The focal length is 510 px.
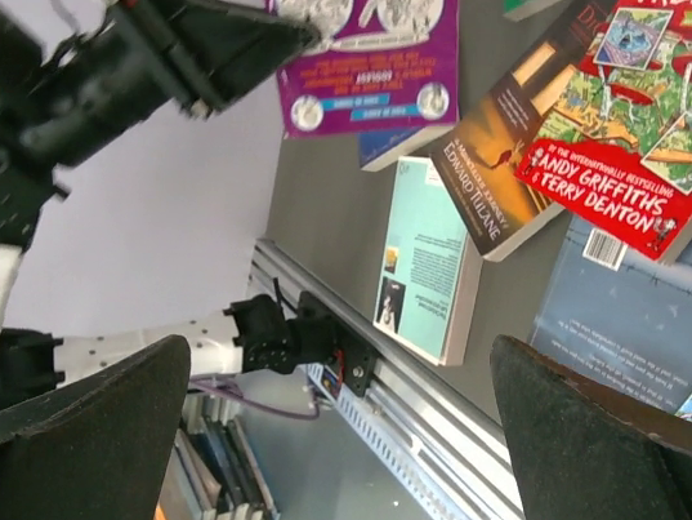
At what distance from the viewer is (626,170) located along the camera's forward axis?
330 millimetres

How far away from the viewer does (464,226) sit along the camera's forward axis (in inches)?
18.63

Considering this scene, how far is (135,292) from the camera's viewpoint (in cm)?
85.3

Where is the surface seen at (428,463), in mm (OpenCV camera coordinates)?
(89, 220, 536)

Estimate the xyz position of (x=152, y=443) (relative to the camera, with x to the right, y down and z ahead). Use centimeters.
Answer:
(-4.6, 4.4, 11.9)

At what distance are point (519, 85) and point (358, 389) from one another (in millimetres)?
397

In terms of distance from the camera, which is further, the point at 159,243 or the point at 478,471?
the point at 159,243

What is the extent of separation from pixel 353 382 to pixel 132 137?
49.4cm

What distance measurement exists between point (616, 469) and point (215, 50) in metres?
0.33

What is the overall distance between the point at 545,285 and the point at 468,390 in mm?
137

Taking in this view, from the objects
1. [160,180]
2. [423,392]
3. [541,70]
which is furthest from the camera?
[160,180]

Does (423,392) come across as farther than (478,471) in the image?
Yes

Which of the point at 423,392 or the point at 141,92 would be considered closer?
the point at 141,92

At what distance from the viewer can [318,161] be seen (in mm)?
751

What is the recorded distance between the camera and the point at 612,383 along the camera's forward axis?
35.5cm

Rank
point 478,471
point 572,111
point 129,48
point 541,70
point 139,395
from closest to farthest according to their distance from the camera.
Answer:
point 139,395
point 129,48
point 572,111
point 541,70
point 478,471

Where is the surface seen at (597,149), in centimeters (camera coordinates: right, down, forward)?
(17.4, -7.7, 34.8)

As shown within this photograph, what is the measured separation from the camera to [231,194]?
88.0cm

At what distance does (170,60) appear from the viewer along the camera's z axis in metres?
0.33

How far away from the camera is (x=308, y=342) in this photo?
0.65m

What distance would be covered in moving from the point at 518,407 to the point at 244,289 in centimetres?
86.8

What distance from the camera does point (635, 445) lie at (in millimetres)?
74
